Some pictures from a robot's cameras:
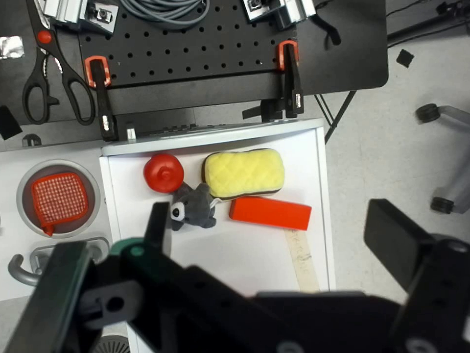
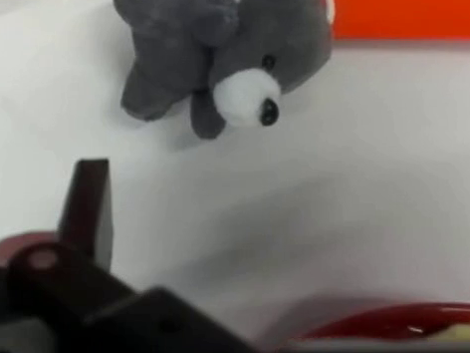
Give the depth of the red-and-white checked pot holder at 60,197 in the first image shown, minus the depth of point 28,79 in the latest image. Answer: 49.4cm.
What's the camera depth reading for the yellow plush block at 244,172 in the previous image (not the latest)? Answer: 36.3cm.
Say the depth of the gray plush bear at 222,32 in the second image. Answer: 19.8cm.
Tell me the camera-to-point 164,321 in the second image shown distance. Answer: 9.4cm.
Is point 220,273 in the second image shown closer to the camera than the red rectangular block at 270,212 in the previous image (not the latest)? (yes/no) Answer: Yes.
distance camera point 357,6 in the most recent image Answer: 22.5cm.
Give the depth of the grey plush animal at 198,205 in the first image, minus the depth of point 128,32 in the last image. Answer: 11.6cm.
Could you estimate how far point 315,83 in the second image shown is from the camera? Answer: 24.5cm.
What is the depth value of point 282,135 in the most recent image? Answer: 25.0cm.
